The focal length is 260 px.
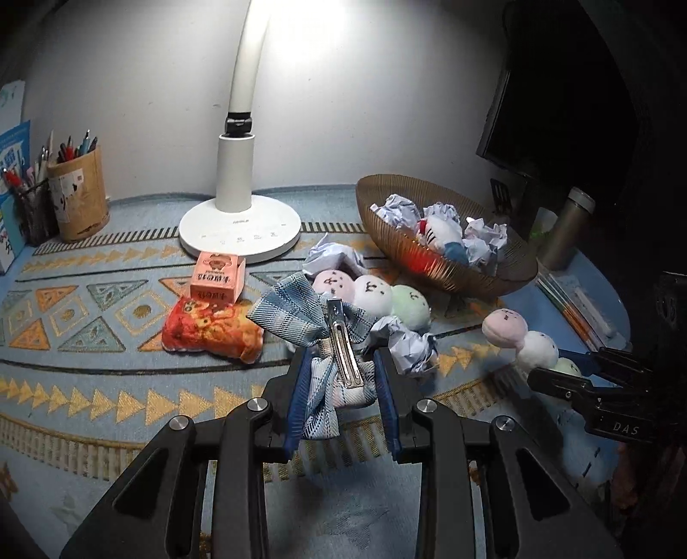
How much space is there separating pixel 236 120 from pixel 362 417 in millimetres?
335

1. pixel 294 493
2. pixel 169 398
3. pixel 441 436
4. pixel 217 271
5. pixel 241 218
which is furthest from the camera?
pixel 241 218

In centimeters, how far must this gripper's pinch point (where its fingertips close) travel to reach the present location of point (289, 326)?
3.0

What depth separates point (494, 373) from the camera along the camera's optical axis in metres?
0.228

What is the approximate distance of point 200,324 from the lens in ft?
0.590

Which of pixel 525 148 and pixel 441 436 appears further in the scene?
pixel 525 148

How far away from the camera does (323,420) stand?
10.3 centimetres

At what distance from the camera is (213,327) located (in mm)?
181

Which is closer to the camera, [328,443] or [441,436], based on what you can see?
[441,436]

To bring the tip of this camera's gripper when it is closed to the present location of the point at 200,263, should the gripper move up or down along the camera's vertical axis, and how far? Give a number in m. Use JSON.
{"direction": "up", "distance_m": 0.057}

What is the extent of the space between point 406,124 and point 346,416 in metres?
0.442

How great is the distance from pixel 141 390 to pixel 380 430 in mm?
181

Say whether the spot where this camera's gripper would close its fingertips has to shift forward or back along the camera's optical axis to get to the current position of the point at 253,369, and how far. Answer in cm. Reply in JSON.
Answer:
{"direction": "forward", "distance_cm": 5.6}

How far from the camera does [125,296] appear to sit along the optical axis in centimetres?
20.1

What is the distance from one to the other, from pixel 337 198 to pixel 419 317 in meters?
0.282

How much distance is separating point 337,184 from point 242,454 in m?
0.436

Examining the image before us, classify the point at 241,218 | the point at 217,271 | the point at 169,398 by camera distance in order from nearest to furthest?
1. the point at 169,398
2. the point at 217,271
3. the point at 241,218

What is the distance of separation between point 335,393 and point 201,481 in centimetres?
6.9

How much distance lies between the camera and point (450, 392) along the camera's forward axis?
0.204 meters

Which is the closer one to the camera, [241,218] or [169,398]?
[169,398]

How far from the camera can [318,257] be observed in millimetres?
272

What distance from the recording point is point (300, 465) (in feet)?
0.460

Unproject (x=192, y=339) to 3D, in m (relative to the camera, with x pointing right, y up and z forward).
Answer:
(-0.112, -0.040, 0.176)

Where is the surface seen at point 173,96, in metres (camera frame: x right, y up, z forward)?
(-0.237, 0.270, 0.245)

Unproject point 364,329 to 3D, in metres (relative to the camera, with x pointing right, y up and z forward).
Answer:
(0.014, -0.024, 0.152)

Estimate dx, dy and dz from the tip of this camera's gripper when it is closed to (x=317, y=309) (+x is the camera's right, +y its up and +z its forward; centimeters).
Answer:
(-1.2, 2.3, 0.9)

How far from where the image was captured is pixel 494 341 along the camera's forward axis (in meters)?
0.184
